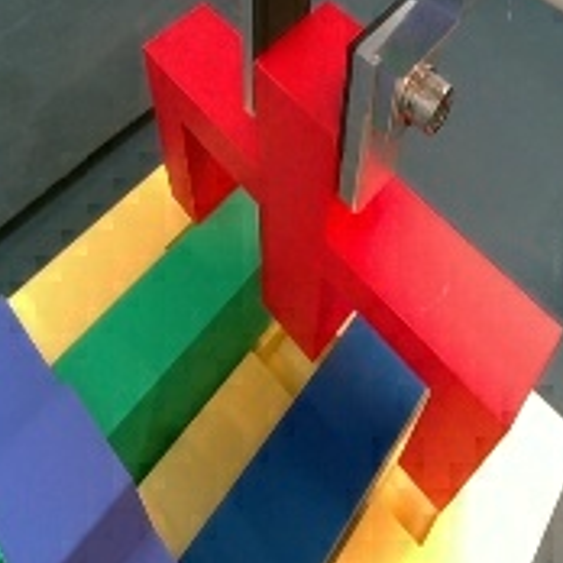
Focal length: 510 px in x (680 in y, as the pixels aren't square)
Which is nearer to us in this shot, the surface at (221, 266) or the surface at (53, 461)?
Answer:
the surface at (53, 461)
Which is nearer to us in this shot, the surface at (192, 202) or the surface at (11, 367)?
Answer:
the surface at (11, 367)
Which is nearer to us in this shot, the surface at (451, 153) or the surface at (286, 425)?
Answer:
the surface at (286, 425)
